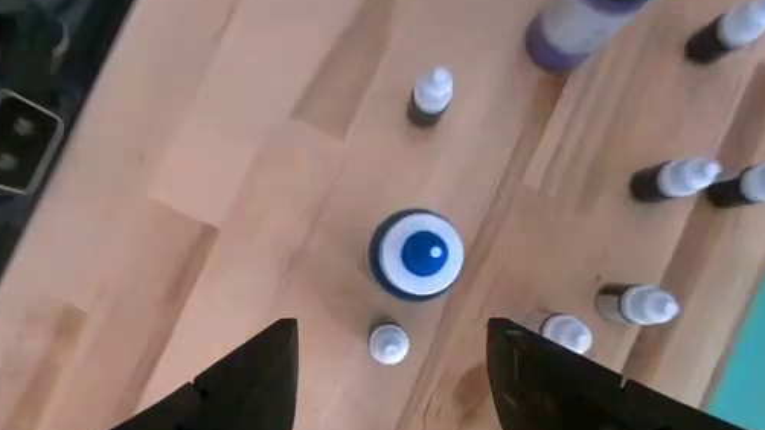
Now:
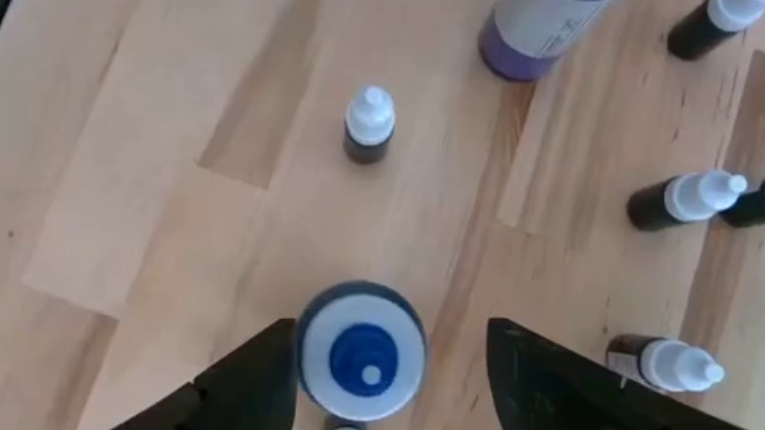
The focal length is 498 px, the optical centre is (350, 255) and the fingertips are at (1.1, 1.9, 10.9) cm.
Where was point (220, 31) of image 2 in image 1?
[314, 9]
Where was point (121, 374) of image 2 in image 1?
[217, 276]
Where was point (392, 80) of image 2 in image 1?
[452, 62]
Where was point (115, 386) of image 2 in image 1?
[213, 281]
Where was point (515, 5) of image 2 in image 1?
[558, 10]
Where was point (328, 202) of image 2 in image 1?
[391, 155]
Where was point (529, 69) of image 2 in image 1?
[564, 63]
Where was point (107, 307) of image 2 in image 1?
[211, 220]
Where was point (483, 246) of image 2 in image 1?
[510, 201]
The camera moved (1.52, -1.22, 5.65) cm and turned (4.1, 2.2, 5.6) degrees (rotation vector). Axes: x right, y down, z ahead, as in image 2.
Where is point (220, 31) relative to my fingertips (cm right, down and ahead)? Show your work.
In image 1: (314, 9)
Lens distortion: small
Corrected for the turn = (314, 9) rotated by (-4.1, -2.2, -5.6) degrees = (275, 56)
Disparity in x = 275 - 220 = 55 px
Pixels from centre = 275 - 350 = -75 px
Depth = (focal length * move right - pixels from centre * move ahead) / disparity = (498 * 1.52 - (-75) * 5.65) / 55 = (756.96 - (-423.75)) / 55 = 1180.71 / 55 = 21.5 cm
Right of the camera = (x - centre x) * depth / focal length = (220 - 350) * 21.5 / 498 = -5.6 cm
Down from the camera = (y - centre y) * depth / focal length = (31 - 255) * 21.5 / 498 = -9.7 cm
From the fingertips = (right, down, depth) - fingertips = (-5.6, -9.7, 21.5) - (1.1, 1.9, 10.9) = (-6.7, -11.6, 10.6) cm
Would the fingertips close on that exact spot? no
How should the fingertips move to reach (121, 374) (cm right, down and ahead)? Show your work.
In image 1: (217, 276)
Lens distortion: small
Corrected for the turn = (217, 276) rotated by (-4.1, -2.2, -5.6) degrees = (200, 326)
Disparity in x = 200 - 121 = 79 px
Pixels from centre = 200 - 350 = -150 px
Depth = (focal length * move right - pixels from centre * move ahead) / disparity = (498 * 1.52 - (-150) * 5.65) / 79 = (756.96 - (-847.5)) / 79 = 1604.46 / 79 = 20.3 cm
Right of the camera = (x - centre x) * depth / focal length = (121 - 350) * 20.3 / 498 = -9.3 cm
Down from the camera = (y - centre y) * depth / focal length = (374 - 255) * 20.3 / 498 = 4.9 cm
From the fingertips = (right, down, depth) - fingertips = (-9.3, 4.9, 20.3) - (1.1, 1.9, 10.9) = (-10.4, 3.0, 9.4) cm
Would the fingertips close on that exact spot? no
